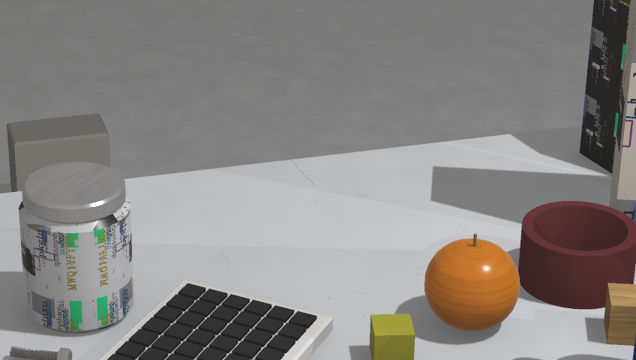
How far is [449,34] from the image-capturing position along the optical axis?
13.133 ft

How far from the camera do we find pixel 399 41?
3.957m

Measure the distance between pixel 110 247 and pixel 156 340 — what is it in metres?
0.078

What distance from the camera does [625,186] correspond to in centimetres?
145.4

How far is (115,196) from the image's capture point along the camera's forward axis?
51.56 inches

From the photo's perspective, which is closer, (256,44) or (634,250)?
(634,250)

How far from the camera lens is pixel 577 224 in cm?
144.9

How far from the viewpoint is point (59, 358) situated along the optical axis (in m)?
1.294

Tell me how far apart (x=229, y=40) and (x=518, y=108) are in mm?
701

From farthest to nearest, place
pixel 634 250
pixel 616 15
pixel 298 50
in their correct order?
pixel 298 50 > pixel 616 15 > pixel 634 250

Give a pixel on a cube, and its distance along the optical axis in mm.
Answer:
(391,337), 1293 mm

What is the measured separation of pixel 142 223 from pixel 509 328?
0.338 m

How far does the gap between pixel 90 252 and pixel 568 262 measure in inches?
14.55

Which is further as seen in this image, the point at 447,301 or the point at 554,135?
the point at 554,135

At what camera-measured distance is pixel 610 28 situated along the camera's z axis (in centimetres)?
156.0

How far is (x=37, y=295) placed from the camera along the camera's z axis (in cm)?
133.2

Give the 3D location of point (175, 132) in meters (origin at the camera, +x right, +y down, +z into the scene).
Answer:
(-0.283, -0.095, 3.511)

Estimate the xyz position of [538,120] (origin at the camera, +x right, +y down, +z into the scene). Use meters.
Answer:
(0.450, -0.121, 3.594)
